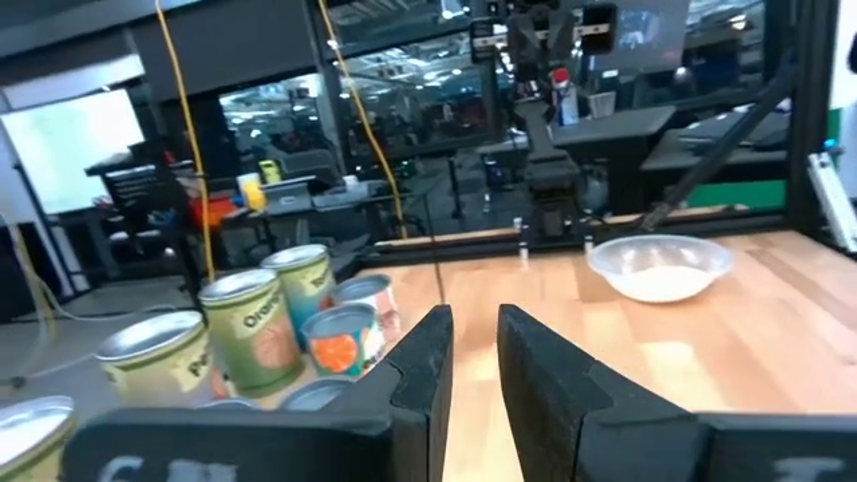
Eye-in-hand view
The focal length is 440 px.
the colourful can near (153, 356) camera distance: 286 millimetres
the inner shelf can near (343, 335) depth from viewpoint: 347 millimetres
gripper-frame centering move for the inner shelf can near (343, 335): Left by 82 millimetres; down by 130 millimetres
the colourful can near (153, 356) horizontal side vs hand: Left
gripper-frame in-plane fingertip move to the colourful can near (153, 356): Left by 196 millimetres; down by 111 millimetres
